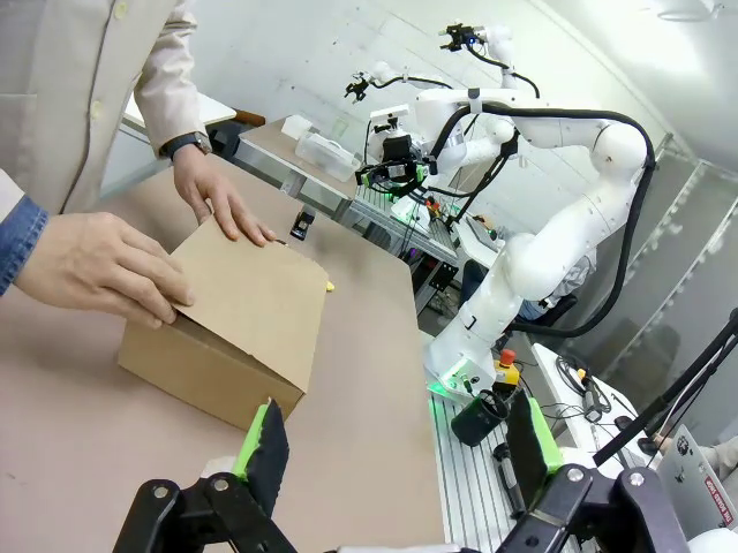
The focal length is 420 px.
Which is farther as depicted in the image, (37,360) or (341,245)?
(341,245)

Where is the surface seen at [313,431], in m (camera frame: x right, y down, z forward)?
(-0.065, 0.171, 0.459)

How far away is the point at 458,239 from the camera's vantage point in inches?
90.24

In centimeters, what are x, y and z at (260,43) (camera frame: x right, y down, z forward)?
(-85.3, -186.9, 281.4)

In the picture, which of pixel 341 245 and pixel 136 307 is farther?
pixel 341 245

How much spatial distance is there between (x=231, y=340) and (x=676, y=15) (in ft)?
8.668

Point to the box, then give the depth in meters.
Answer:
(248,311), 0.414 meters

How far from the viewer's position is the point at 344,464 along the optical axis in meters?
0.440

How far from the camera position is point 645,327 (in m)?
2.776

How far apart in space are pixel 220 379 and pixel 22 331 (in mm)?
223

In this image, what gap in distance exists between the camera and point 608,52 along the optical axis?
2.725 metres

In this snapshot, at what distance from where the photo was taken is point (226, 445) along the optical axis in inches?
14.83

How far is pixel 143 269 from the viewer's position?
306 millimetres

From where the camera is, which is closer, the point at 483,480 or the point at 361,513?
the point at 361,513

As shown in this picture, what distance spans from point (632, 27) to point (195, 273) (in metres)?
3.047

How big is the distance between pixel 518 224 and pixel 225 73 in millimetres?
2864

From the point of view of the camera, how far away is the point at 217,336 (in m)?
0.365

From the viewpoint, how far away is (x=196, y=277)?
1.333ft
